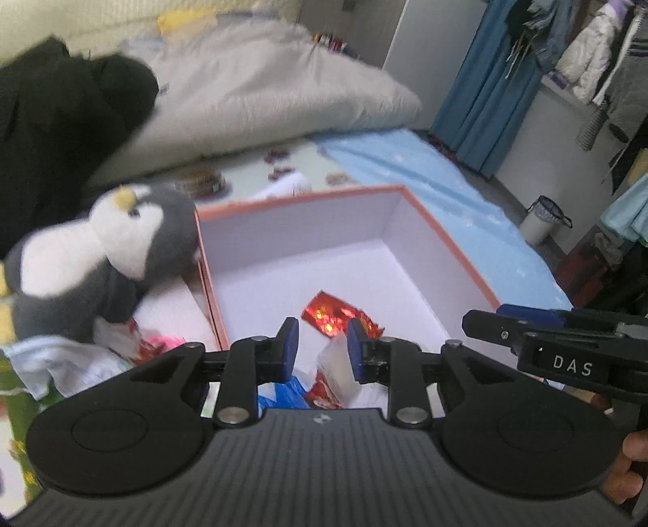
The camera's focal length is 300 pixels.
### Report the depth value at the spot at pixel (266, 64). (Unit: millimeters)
approx. 709 mm

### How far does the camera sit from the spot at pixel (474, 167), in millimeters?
approx. 2039 mm

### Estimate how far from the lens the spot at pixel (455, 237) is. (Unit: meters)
approx. 0.584 m

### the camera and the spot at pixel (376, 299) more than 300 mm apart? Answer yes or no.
yes

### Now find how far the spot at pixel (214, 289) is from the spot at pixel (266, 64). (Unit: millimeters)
approx. 653 mm

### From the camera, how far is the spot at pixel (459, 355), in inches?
approx. 3.5 in

